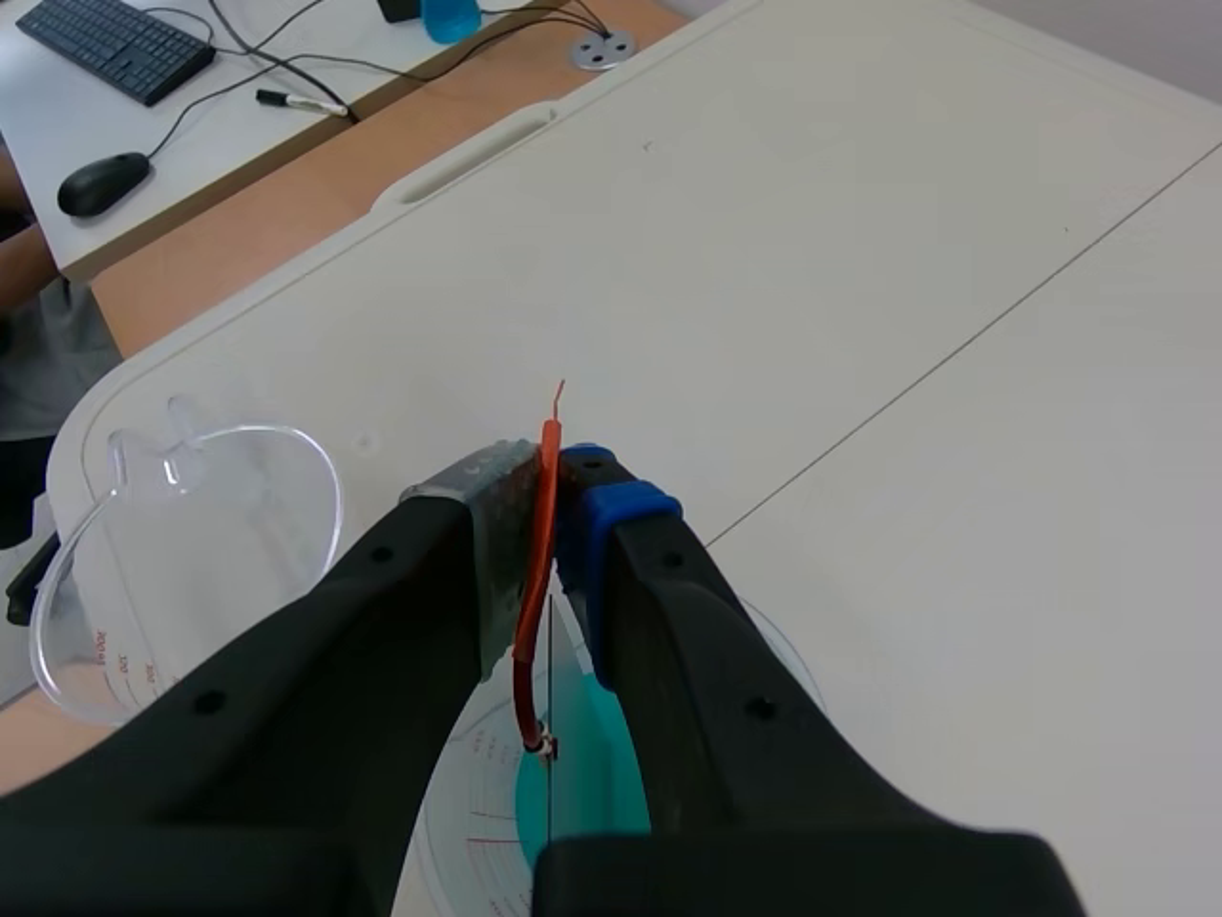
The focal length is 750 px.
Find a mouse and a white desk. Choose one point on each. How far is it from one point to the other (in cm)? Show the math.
Mouse: pixel (105, 186), depth ≈ 80.7 cm
White desk: pixel (212, 132), depth ≈ 85.3 cm
Offset in the image plane ≈ 12.1 cm
Depth offset = 85.3 − 80.7 = 4.6 cm
Total distance = √(offset in the image plane² + depth offset²) = √(12.1² + 4.6²) = 12.9 cm
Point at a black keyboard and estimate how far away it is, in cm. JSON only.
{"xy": [117, 50], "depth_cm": 96.5}
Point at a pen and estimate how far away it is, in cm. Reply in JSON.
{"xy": [304, 102], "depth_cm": 84.7}
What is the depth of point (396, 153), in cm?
79.5
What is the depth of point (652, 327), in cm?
33.9
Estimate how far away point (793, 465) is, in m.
0.293
